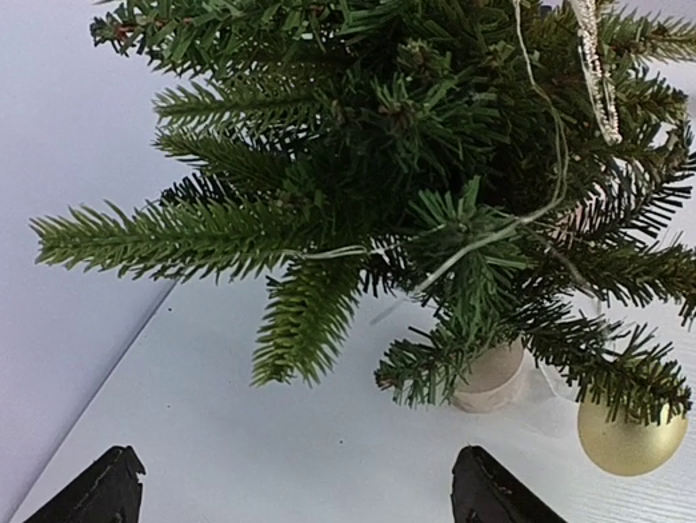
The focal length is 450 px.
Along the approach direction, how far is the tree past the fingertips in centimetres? 4.3cm
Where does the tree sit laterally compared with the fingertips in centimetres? 3.0cm to the right
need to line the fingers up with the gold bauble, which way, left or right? right
